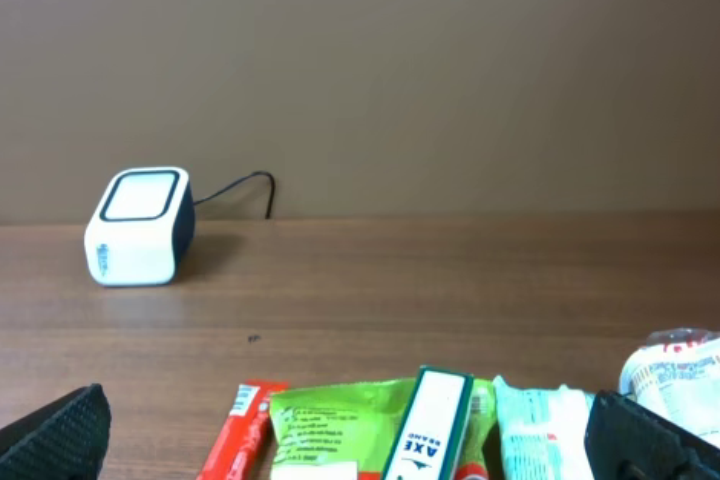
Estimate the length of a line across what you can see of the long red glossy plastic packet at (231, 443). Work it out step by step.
Actual size ≈ 2.6 cm
Endpoints: (218, 438), (255, 454)
Apparent size = √((255 - 218)² + (454 - 438)²) = 40 px
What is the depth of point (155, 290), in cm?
49.4
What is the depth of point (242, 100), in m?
0.580
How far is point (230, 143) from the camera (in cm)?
60.4
